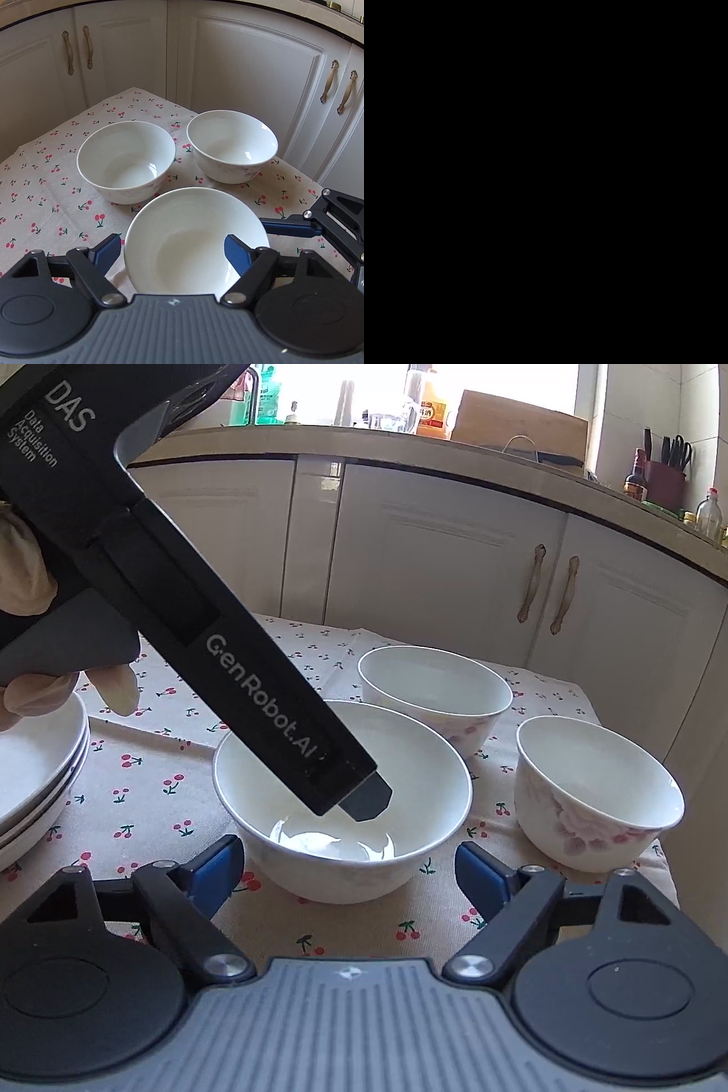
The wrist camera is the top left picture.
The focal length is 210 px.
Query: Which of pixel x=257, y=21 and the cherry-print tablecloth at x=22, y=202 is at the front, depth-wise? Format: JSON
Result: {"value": "cherry-print tablecloth at x=22, y=202"}
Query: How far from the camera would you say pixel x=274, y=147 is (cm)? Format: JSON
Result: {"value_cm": 22.6}
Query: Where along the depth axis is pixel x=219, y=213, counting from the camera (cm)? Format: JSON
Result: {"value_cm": 17.8}
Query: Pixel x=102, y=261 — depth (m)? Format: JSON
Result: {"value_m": 0.111}
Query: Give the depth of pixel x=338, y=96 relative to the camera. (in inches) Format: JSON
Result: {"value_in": 16.8}
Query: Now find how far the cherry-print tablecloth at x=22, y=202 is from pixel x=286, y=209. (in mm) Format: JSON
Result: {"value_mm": 349}
